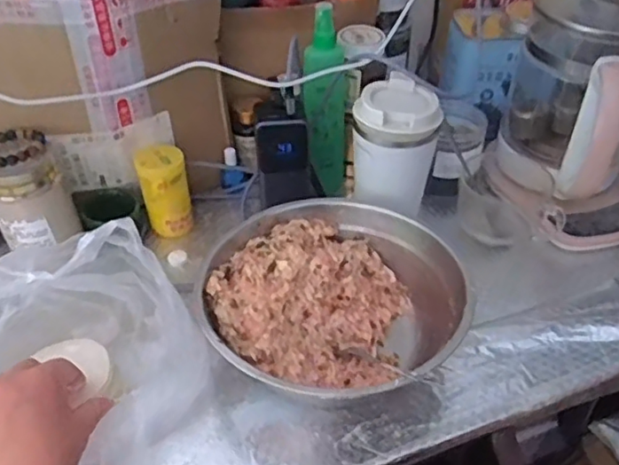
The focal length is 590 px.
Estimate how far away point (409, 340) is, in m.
0.49
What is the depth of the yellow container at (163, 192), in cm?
63.0
